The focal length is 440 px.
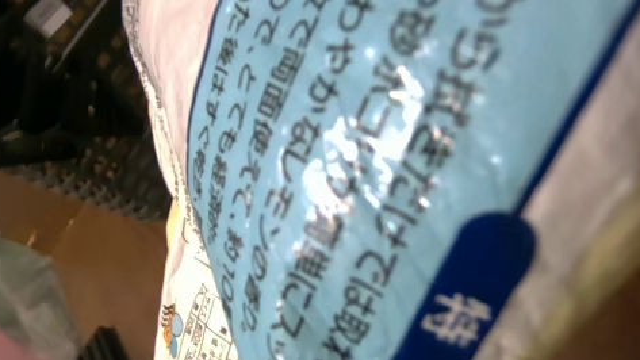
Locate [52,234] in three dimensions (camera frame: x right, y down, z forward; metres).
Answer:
(-0.569, 0.116, 0.898)

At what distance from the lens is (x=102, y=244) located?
776 millimetres

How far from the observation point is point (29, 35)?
0.330 metres

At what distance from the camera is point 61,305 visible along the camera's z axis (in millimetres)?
760

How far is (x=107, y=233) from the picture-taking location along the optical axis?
0.785m

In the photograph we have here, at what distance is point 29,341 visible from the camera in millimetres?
800

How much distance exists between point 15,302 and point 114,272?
35.1 cm

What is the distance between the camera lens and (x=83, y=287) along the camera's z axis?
746 millimetres

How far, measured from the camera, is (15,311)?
86.3 cm

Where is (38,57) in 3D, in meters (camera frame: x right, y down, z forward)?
(-0.214, -0.093, 0.326)

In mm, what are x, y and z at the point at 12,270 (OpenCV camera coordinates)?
(-639, 187, 871)

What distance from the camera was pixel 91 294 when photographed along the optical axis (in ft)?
2.349

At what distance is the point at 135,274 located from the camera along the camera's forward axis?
670 mm

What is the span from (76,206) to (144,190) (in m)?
0.426
